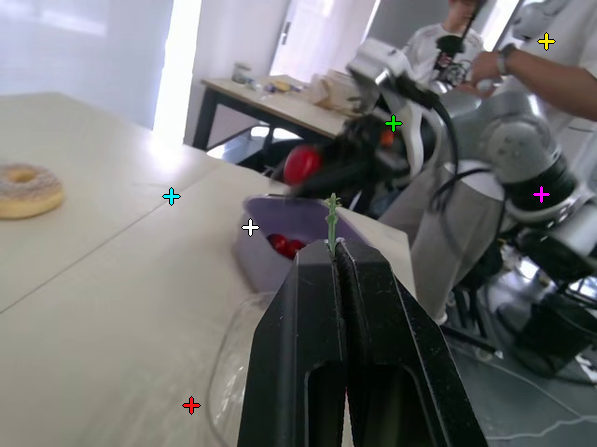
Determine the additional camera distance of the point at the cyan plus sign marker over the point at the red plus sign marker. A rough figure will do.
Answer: 27 centimetres
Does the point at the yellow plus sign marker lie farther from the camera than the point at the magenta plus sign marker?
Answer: yes
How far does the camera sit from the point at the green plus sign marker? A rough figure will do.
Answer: 29 centimetres
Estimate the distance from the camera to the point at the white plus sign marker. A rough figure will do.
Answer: 41 centimetres
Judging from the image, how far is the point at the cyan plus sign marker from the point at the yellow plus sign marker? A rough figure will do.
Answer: 99 centimetres
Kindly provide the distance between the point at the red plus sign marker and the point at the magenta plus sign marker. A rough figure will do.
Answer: 36 centimetres
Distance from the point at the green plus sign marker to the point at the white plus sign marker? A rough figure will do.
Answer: 19 centimetres
